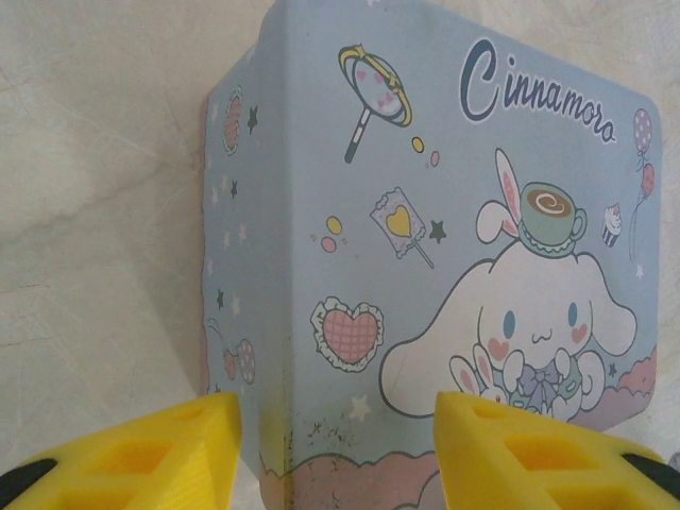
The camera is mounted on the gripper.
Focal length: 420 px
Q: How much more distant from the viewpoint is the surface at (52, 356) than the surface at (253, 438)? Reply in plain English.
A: Just about 2.8 centimeters.
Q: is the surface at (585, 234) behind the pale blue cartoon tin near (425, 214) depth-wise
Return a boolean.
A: True
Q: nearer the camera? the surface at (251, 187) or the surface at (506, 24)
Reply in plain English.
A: It's the surface at (251, 187).
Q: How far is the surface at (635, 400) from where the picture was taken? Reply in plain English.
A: I'd say 16.6 centimeters.
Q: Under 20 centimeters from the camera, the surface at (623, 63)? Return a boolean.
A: False
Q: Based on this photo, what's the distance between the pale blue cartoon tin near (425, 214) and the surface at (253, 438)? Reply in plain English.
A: They're about 6.6 centimeters apart.
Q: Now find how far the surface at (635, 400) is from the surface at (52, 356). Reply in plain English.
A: Close to 21.2 centimeters.
